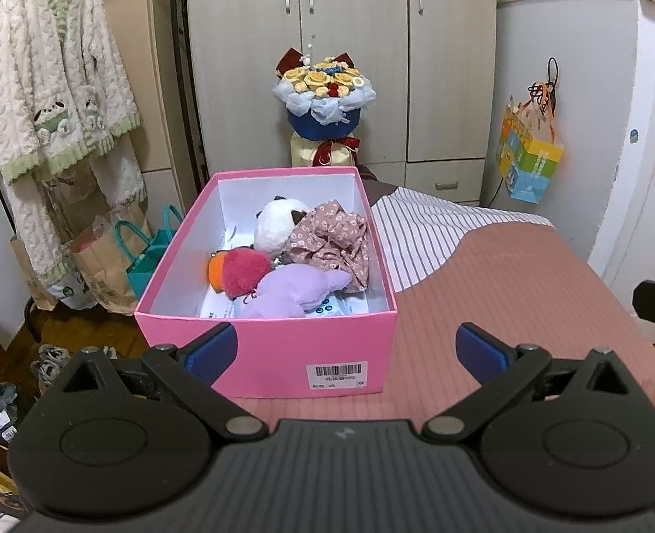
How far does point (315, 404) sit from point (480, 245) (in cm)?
35.1

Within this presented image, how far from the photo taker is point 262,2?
2.651ft

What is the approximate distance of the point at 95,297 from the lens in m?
1.06

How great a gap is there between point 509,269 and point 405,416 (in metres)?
0.28

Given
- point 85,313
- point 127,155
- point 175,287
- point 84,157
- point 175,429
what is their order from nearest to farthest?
point 175,429
point 175,287
point 84,157
point 127,155
point 85,313

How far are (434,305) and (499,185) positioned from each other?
40.59 inches

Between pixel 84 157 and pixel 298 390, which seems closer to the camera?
pixel 298 390

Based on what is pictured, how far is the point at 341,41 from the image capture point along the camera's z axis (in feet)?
3.00

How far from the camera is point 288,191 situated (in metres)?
0.48

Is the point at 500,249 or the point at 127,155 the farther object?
the point at 127,155

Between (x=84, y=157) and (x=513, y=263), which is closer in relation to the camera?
(x=513, y=263)

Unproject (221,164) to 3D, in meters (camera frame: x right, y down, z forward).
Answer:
(-0.367, -0.345, 1.110)

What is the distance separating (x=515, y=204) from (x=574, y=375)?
3.971ft

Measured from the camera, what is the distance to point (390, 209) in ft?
1.86

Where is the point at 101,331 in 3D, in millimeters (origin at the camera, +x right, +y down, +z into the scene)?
(-982, 297, 1246)

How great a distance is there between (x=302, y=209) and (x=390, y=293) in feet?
0.62

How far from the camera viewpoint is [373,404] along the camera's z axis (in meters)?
0.30

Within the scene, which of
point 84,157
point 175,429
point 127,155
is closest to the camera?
point 175,429

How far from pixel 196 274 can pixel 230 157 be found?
32.55 inches

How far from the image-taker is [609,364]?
69mm

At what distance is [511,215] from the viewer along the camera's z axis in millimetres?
593

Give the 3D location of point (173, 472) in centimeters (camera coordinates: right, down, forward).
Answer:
(-2.6, 3.5, 4.7)

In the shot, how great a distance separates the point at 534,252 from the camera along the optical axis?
1.564 feet
